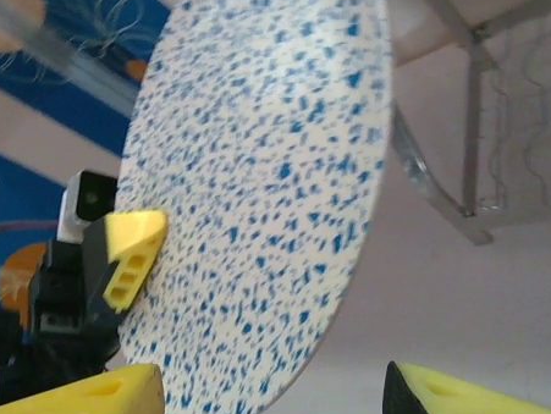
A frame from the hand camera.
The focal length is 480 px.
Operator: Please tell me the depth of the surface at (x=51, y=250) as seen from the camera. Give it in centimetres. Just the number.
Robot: 30.9
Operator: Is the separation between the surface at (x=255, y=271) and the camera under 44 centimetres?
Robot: Yes.
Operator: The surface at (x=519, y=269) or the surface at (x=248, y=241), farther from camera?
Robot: surface at (x=519, y=269)
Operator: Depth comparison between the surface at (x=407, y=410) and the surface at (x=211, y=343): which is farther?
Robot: surface at (x=211, y=343)
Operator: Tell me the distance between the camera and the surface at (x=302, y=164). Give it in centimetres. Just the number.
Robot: 18.8
